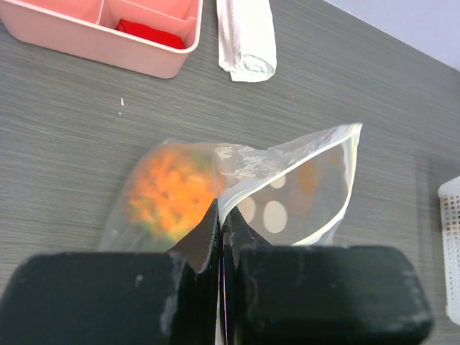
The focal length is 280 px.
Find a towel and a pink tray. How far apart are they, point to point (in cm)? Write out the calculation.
Towel: pixel (246, 31), depth ≈ 42.8 cm
Pink tray: pixel (70, 26), depth ≈ 31.5 cm
Difference across the image ≈ 21.2 cm
Depth difference = 42.8 − 31.5 = 11.3 cm
Total distance = √(difference across the image² + depth difference²) = √(21.2² + 11.3²) = 24.0 cm
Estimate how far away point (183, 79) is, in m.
0.433
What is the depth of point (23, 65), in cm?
35.0
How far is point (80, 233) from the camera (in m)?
0.333
